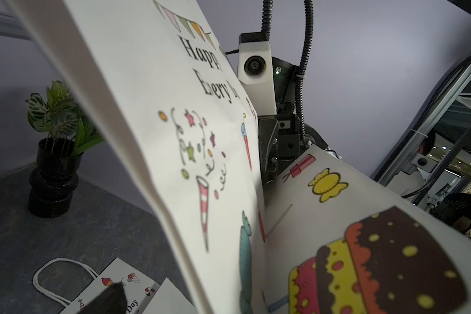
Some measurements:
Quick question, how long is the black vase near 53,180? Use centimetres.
Approximately 19.6 centimeters.
